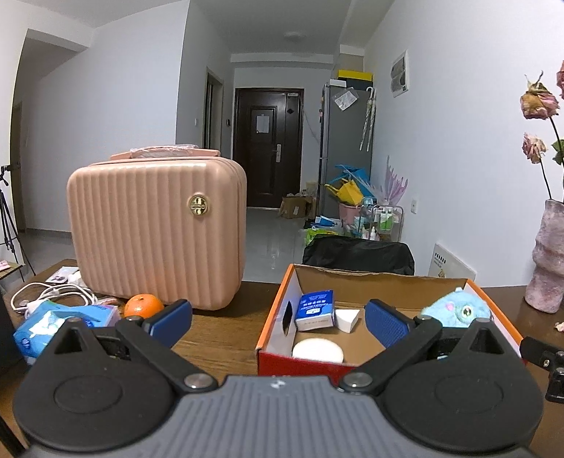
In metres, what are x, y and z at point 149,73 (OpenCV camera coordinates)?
(-1.332, -1.585, 2.192)

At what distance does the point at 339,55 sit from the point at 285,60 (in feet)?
3.600

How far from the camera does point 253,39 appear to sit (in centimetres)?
325.8

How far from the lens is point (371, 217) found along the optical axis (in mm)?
1901

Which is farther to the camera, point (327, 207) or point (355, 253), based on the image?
point (327, 207)

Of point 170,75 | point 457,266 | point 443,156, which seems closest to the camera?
point 457,266

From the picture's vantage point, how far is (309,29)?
112.78 inches

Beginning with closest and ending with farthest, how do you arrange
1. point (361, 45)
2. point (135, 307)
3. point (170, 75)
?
point (135, 307) < point (170, 75) < point (361, 45)

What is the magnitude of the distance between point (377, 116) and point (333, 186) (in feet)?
2.983

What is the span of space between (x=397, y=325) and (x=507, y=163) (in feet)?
3.604

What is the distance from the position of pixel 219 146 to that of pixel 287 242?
180.7 cm

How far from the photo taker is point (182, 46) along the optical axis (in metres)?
2.123

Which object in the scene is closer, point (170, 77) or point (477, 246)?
point (477, 246)

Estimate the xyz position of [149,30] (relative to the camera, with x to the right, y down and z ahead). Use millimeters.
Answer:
(-1388, -2111, 2049)

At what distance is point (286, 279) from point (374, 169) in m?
2.574

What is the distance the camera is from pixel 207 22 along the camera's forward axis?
2.563 m

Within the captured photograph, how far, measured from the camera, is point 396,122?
201.8 centimetres

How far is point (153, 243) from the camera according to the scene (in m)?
0.370

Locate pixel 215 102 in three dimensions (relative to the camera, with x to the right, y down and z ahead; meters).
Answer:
(-0.972, -1.874, 3.639)

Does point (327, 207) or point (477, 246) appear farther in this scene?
point (327, 207)

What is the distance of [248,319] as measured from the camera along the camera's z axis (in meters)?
0.404

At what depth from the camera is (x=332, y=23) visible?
260.7cm

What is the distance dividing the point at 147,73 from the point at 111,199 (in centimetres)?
263.9
